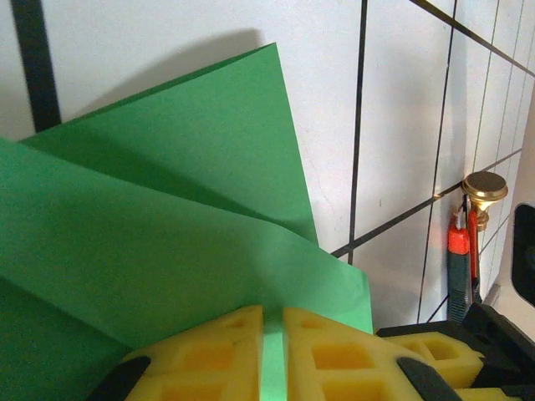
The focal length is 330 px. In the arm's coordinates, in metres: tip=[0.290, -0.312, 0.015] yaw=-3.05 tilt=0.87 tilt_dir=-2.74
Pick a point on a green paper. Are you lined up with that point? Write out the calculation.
Green paper: at (166, 210)
Going straight down, the gripper lands at: (271, 322)
Error right in the picture ≈ -0.029 m
Error up in the picture ≈ 0.038 m
Picture right, in the arm's axes = (cos(yaw), sin(yaw)) = (cos(-3.05), sin(-3.05)) = (-0.996, -0.091)
Picture up, in the arm's axes = (-sin(yaw), cos(yaw)) = (0.091, -0.996)
Move = error right * picture right + error up * picture up = -0.029 * (-0.996, -0.091) + 0.038 * (0.091, -0.996) = (0.032, -0.035) m
Target = tip + move = (0.290, -0.312) + (0.032, -0.035) = (0.322, -0.347) m
Distance to move = sqrt(0.032^2 + (-0.035)^2) = 0.047 m
Lined up (within 0.02 m)? 0.047 >= 0.02, so no
